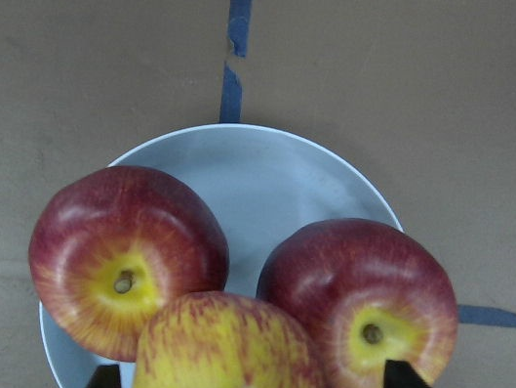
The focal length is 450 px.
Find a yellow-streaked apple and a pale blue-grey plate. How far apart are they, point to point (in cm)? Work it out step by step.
Yellow-streaked apple: pixel (234, 376), depth: about 11.4 cm
Pale blue-grey plate: pixel (274, 173), depth: about 21.7 cm
Gap across the image: about 6.4 cm
Depth gap = 21.7 - 11.4 = 10.3 cm
Straight-line distance = sqrt(gap across the image^2 + depth gap^2) = sqrt(6.4^2 + 10.3^2) = 12.1 cm
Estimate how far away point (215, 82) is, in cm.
22.1
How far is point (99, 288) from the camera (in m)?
0.163
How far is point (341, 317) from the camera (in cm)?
16.4
